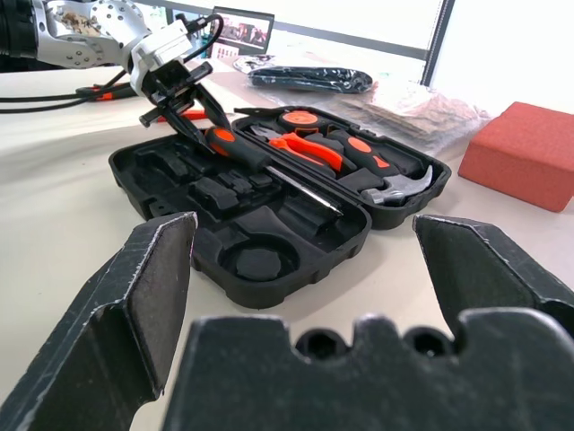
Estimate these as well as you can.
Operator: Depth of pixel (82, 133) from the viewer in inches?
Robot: 17.9
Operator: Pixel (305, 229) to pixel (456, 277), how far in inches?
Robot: 8.7
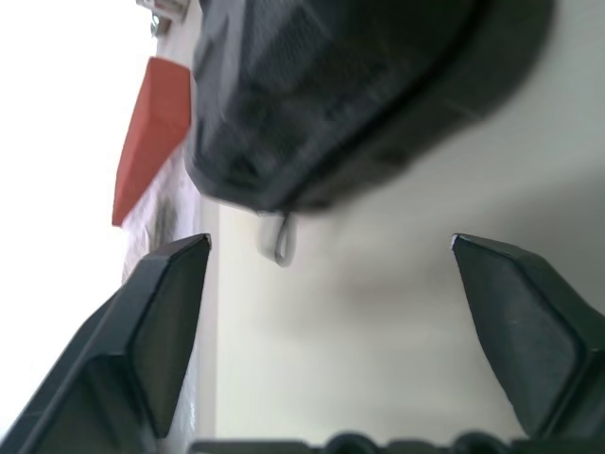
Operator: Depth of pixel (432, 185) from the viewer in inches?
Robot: 4.7
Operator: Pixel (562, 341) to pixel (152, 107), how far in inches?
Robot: 17.4
